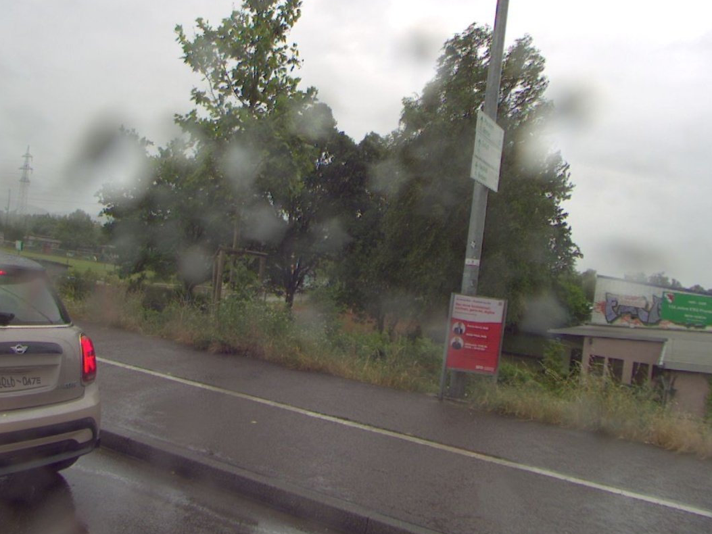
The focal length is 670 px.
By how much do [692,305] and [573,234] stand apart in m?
9.47

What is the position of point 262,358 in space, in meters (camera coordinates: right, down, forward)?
(-1.34, 1.26, 9.38)

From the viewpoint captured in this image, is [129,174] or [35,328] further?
[129,174]

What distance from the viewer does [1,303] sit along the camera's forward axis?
3.72 meters

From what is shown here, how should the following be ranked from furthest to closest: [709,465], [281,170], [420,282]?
[420,282], [281,170], [709,465]

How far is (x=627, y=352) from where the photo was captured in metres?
36.4

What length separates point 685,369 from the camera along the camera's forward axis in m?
17.8

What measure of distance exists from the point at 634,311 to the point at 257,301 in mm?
47986

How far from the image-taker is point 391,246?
36.6 meters

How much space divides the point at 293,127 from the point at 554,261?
43121 mm

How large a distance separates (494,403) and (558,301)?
155ft

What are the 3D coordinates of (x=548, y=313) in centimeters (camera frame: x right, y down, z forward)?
(1461, 346, 5376)

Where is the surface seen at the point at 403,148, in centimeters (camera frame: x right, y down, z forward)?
(229, -573, 3411)

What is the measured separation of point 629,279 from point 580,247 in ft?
46.1

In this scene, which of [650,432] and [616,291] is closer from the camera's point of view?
[650,432]

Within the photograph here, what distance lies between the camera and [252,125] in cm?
1034

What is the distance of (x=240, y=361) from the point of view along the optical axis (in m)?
8.99

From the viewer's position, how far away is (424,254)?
34.0 meters

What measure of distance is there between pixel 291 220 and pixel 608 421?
1398 inches

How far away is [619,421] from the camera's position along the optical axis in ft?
25.2

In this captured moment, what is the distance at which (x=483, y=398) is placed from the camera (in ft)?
27.9

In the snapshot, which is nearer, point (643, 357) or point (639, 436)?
point (639, 436)

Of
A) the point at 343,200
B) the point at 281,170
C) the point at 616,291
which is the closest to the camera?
the point at 281,170
